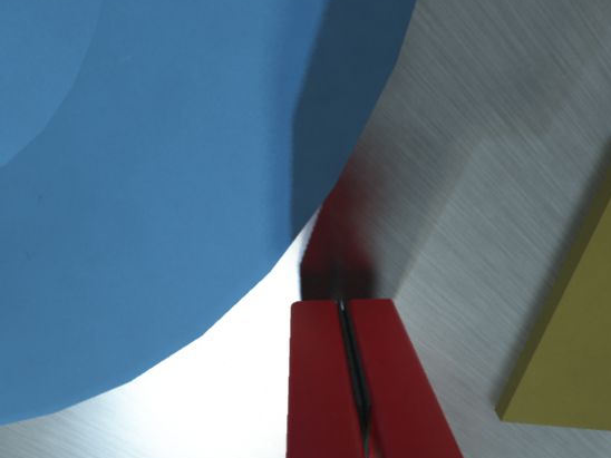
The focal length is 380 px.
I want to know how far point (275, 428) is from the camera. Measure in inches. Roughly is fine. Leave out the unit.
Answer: 5
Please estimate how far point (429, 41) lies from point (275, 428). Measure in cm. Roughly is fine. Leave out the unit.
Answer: 12
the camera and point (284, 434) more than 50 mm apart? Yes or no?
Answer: Yes.
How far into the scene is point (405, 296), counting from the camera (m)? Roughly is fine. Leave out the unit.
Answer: 0.10
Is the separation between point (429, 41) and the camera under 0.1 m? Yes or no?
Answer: Yes.
